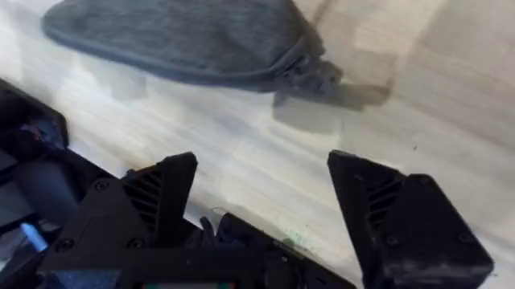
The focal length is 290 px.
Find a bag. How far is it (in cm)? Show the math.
Position in the image: (178, 36)
Endpoints: (43, 17), (323, 52)
Size in the image = sqrt((323 - 43)^2 + (52 - 17)^2) = 282 px
Actual size: about 24.1 cm
Depth = focal length * actual size / size in the image = 290 * 24.1 / 282 = 24.8 cm
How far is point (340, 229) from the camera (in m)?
0.343
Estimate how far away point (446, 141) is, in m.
0.249
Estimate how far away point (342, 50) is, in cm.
24.6
